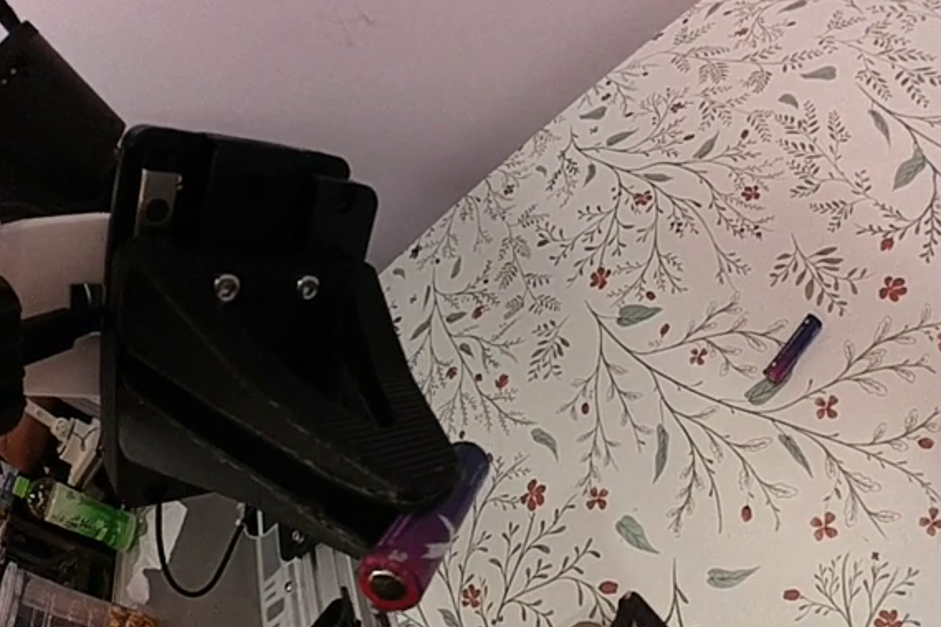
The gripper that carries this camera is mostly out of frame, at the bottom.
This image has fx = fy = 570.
Is it a move to the right to line the TCP up with the purple battery @ x=396, y=571? Return a boolean.
Answer:
false
Can you tell how far the purple battery @ x=396, y=571 is from the camera, in cm?
Answer:
Roughly 7 cm from the viewpoint.
